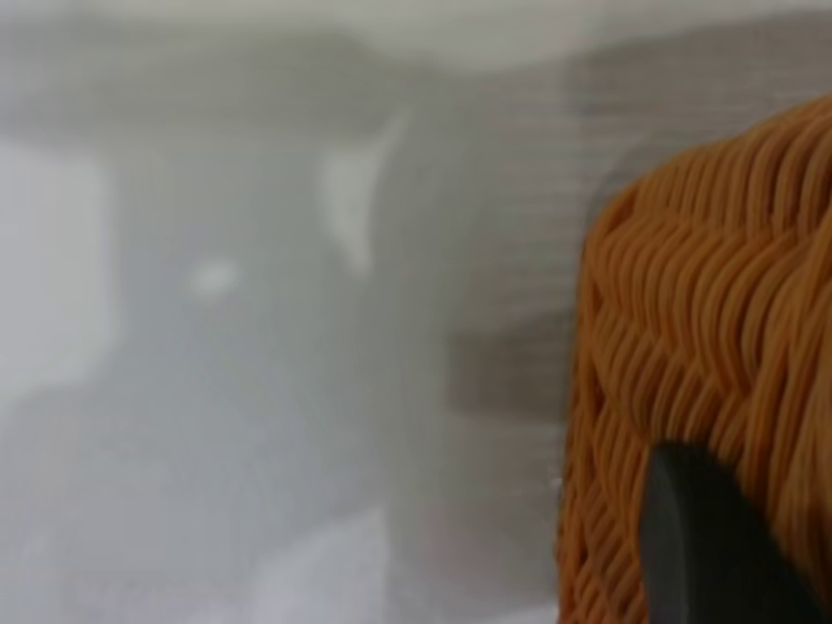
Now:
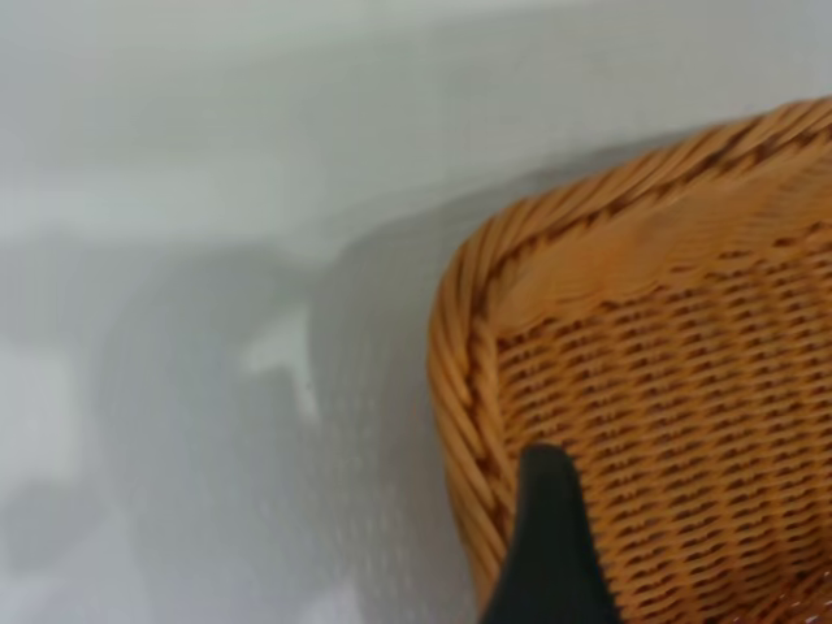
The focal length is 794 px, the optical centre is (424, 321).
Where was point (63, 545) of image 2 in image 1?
[99, 320]
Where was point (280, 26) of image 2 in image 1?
out of view
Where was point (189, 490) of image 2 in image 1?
[258, 281]
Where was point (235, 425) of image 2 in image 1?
[324, 212]
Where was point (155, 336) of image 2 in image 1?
[239, 75]
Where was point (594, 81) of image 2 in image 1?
out of view
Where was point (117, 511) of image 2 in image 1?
[170, 291]
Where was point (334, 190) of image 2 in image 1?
out of view
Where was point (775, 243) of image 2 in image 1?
out of view
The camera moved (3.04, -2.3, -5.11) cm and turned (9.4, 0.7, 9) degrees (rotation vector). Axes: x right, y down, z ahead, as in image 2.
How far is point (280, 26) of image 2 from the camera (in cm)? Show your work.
Same point in image 1: out of view, so can't triangulate
Estimated depth ≈ 25.6 cm
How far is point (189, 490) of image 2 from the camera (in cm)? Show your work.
Same point in image 1: (258, 281)
Lens distortion: small
With the camera's turn undone = (258, 281) rotated by (-9.4, -0.7, -9) degrees = (253, 439)
Disparity in x = 253 − 189 = 64 px
Pixels from centre = 253 − 424 = -171 px
Depth = (focal length × move right − pixels from centre × move ahead) ÷ disparity = (794 × 3.04 − (-171) × (-5.11)) ÷ 64 = (2413.76 − 873.81) ÷ 64 = 1539.95 ÷ 64 = 24.1 cm
